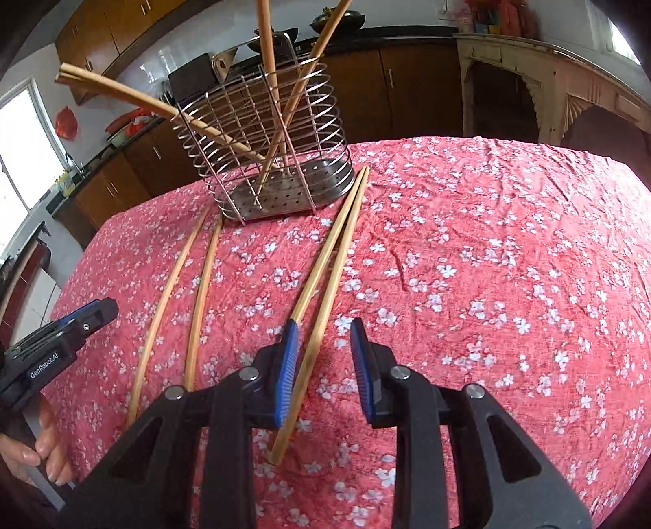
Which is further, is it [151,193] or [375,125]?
[151,193]

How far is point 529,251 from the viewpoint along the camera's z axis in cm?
14.5

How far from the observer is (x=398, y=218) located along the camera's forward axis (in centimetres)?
19.7

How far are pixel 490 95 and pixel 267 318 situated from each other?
47.10 inches

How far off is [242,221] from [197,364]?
14.3 cm

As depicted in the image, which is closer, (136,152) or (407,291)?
(407,291)

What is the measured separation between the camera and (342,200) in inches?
9.00

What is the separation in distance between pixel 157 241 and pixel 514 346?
1.267 feet

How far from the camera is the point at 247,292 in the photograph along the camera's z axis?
185mm

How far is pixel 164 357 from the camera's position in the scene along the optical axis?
0.532ft

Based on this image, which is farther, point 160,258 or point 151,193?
point 151,193

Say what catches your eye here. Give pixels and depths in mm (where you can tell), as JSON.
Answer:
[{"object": "pale wooden cabinet", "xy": [529, 73]}, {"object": "wire utensil holder", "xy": [276, 154]}, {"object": "red floral cloth", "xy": [488, 265], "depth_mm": 148}]

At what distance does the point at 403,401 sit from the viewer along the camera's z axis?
0.066 m

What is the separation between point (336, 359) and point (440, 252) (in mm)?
103

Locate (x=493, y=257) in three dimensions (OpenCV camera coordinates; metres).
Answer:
(0.122, -0.006, 0.152)

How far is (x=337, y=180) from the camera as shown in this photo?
0.760 feet

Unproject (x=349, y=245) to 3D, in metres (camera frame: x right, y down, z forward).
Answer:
(0.019, -0.016, 0.190)

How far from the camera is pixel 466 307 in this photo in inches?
5.30
